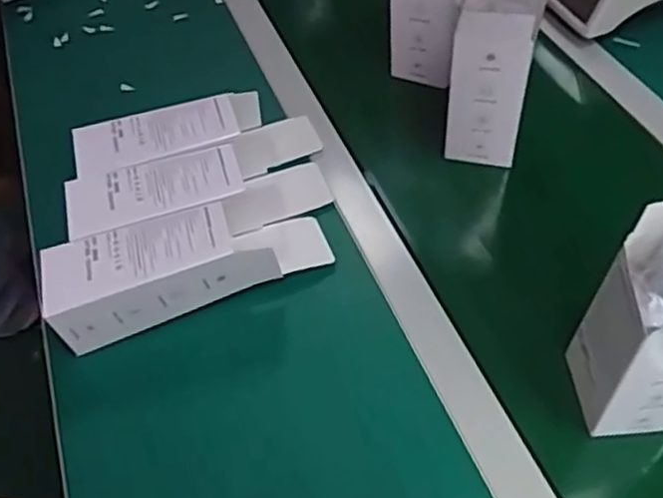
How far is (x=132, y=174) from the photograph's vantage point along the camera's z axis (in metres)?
0.658

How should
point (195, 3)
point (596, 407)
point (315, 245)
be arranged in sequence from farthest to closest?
point (195, 3)
point (315, 245)
point (596, 407)

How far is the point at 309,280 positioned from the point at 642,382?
29.2 cm

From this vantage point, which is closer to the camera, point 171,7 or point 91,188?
point 91,188

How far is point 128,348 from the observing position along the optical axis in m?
0.632

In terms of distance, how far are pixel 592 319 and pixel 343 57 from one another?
0.668m

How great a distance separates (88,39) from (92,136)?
0.927ft

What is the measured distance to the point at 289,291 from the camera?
65.1 cm

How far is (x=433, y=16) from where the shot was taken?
2.450 ft

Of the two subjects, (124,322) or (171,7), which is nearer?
(124,322)

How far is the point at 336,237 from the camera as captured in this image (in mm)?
693

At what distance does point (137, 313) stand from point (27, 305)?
96.7 centimetres

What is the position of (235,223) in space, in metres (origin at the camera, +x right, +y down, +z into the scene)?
(-0.093, -0.026, 0.679)

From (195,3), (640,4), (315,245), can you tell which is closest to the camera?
(315,245)

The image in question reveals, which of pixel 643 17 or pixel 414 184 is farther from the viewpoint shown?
pixel 414 184

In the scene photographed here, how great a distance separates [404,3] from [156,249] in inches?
14.88

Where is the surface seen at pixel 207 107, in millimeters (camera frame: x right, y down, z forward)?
(-130, -149, 720)

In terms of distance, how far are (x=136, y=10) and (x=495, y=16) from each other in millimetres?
553

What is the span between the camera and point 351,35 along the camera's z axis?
42.46 inches

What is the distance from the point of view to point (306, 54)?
3.788 ft

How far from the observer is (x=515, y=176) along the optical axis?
1.030 meters

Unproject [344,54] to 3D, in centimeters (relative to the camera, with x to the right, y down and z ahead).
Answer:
(2.0, -30.8, 108.3)

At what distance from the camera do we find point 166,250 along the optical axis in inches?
23.28
